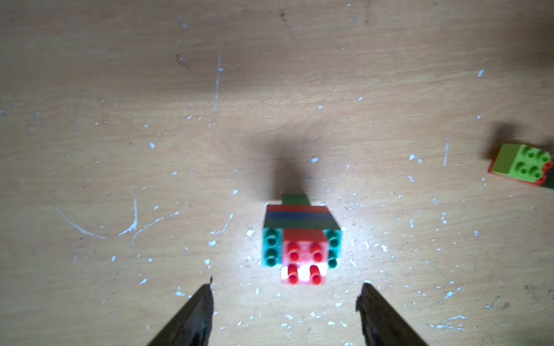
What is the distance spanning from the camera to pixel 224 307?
27.9 centimetres

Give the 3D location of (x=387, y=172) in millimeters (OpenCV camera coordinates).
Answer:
(135, 0, 249)

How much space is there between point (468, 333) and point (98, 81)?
22.62 inches

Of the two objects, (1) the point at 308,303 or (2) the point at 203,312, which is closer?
(2) the point at 203,312

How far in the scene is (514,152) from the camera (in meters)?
0.215

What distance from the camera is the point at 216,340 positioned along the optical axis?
28.9cm

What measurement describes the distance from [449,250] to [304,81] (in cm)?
28.0

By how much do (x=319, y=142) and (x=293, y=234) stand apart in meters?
0.125

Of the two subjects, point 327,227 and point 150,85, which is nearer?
point 327,227

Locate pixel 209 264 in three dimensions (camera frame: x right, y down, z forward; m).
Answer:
(-0.088, 0.112, 0.267)

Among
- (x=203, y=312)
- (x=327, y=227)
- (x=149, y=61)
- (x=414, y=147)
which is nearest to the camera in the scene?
(x=203, y=312)

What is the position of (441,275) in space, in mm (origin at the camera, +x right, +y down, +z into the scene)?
(225, 131, 276)

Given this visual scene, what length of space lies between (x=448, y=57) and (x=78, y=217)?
46.7cm

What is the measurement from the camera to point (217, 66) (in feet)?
0.740

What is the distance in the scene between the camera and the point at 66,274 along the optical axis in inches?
10.49

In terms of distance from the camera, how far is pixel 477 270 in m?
0.275

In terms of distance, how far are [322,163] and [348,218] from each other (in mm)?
74

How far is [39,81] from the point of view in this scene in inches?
8.89

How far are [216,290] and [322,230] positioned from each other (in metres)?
0.197

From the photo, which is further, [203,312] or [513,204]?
[513,204]

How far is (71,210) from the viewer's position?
0.825ft

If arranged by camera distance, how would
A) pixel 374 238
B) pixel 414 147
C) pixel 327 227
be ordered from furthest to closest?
pixel 374 238 → pixel 414 147 → pixel 327 227

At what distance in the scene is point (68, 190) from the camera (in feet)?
0.810
